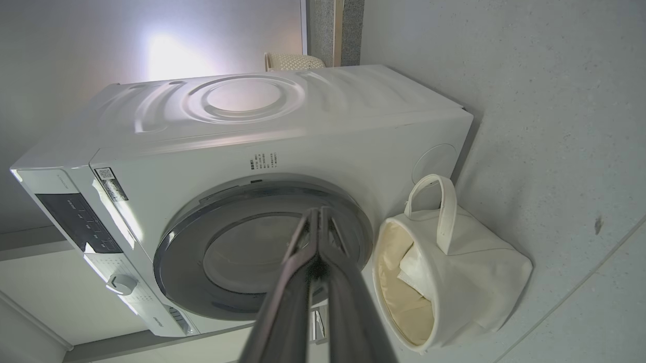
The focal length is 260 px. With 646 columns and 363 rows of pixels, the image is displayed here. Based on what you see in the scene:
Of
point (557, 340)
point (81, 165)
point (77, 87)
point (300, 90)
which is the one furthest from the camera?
point (77, 87)

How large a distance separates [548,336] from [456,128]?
421mm

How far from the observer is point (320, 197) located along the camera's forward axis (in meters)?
0.462

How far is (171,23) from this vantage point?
103.8 centimetres

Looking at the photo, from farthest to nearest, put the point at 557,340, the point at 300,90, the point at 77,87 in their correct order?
the point at 77,87, the point at 300,90, the point at 557,340

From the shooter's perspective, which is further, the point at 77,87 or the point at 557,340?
the point at 77,87

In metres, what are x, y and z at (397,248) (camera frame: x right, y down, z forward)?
(0.185, 0.167, 0.642)

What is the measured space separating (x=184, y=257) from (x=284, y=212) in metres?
0.208

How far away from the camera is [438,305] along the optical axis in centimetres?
41.7

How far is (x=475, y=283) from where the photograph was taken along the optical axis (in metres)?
0.433

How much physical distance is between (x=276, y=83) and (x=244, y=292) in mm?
547

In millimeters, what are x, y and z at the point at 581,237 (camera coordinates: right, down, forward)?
(406, 89, 389)

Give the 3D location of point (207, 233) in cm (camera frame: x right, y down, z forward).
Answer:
(-21.7, 9.7, 47.8)

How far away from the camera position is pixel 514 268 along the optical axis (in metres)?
0.450

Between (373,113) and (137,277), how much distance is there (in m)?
0.585

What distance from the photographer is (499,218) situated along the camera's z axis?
52.9 centimetres

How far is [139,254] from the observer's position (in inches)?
18.71

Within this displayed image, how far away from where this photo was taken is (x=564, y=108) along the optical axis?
39.3cm

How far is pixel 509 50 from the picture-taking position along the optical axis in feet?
1.540

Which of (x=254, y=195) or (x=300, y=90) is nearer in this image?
(x=254, y=195)

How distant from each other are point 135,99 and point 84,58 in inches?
30.10

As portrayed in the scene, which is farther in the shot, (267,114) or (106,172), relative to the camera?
(267,114)

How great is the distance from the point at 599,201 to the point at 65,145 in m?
0.829
